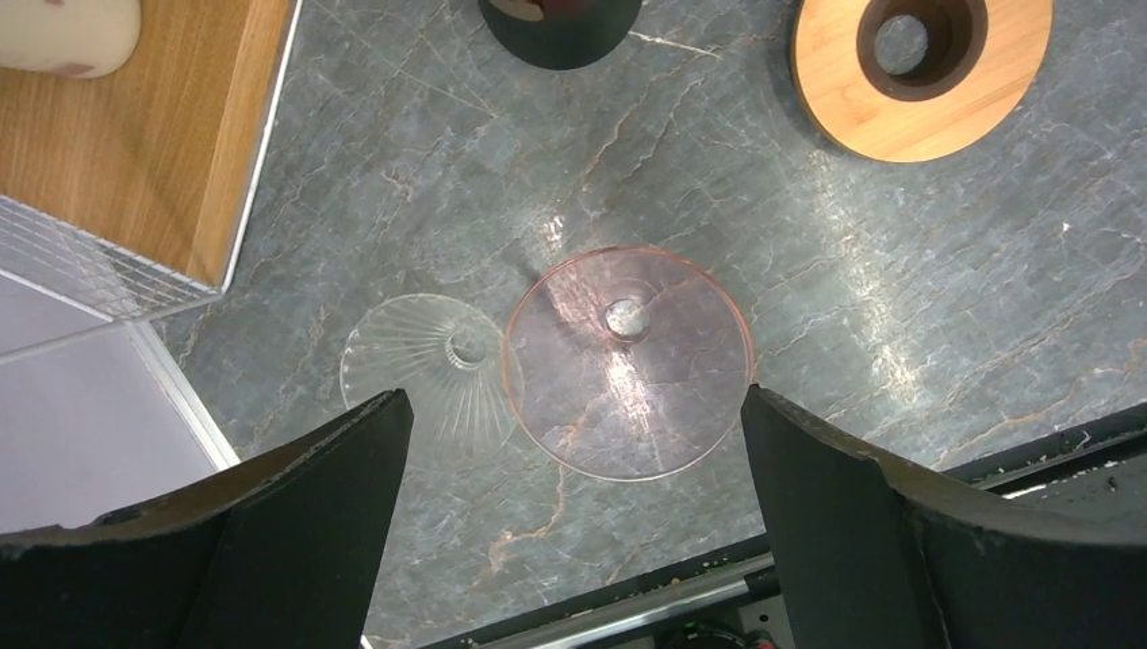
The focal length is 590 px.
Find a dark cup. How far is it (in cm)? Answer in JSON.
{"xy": [559, 34], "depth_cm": 27.9}
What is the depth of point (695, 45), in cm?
31.8
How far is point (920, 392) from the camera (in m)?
0.36
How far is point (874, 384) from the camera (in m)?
0.36
